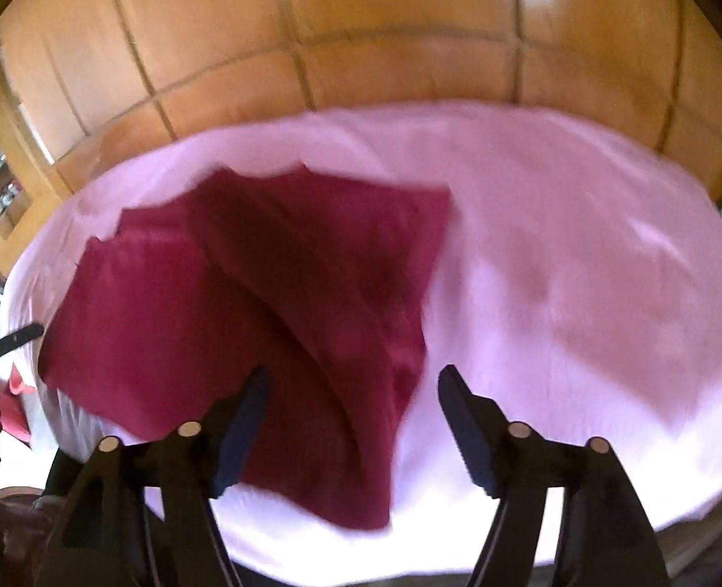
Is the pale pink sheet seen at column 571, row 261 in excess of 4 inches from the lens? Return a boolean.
true
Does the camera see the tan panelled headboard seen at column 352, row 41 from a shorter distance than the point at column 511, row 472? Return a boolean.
false
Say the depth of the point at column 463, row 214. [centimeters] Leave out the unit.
25.8
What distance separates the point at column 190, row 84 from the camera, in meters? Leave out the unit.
0.457
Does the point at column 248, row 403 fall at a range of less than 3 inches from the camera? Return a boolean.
false
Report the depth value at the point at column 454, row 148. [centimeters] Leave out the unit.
32.6
